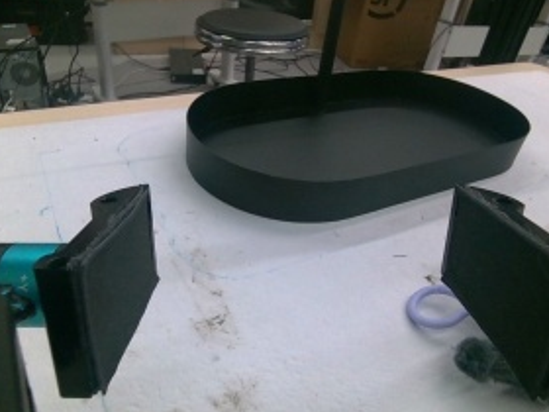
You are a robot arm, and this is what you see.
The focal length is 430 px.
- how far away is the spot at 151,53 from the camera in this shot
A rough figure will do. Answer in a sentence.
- The spot at 151,53 sits about 2.2 meters away.
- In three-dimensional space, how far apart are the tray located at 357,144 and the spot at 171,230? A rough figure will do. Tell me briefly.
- approx 0.2 meters
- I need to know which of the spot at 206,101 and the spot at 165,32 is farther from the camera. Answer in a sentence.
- The spot at 165,32 lies farther out.
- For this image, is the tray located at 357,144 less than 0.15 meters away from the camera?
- no
